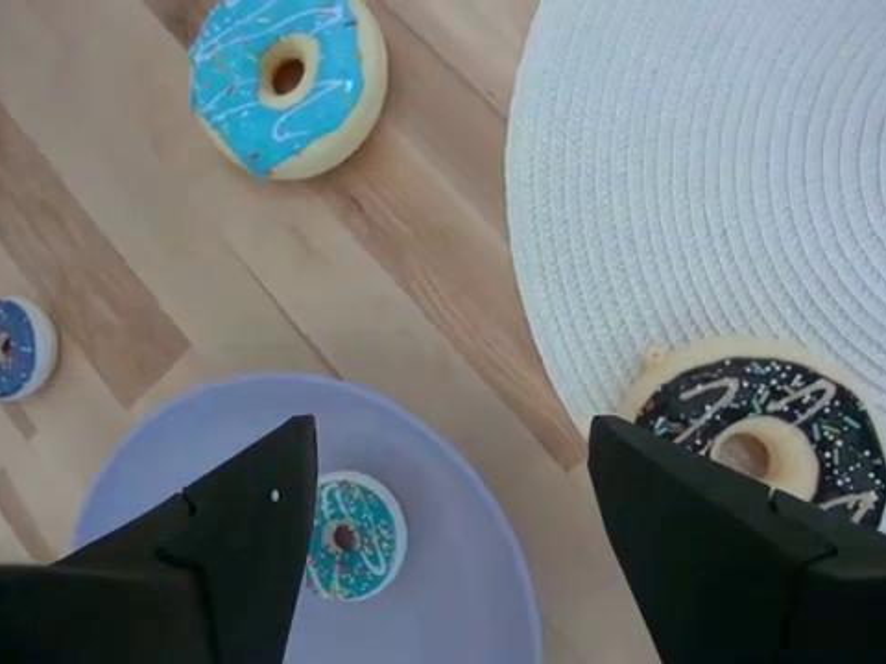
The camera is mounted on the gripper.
Figure out whether the tiny teal donut at (346, 535) lies left or right of the hand.
[1] left [2] right
Answer: [1] left
How much do the fingers need to go left or right to get in line with the chocolate donut at (755, 439)?
[1] left by 0.104m [2] right by 0.104m
Answer: [2] right by 0.104m
What is the up/down distance the TCP must travel in the tool frame to align with the tiny teal donut at (346, 535)?
[1] down by 0.096m [2] up by 0.096m
Answer: [1] down by 0.096m
How far away along the pointing direction is the chocolate donut at (755, 439) from the gripper fingertips?
[1] 0.074m [2] 0.051m
Answer: [1] 0.074m
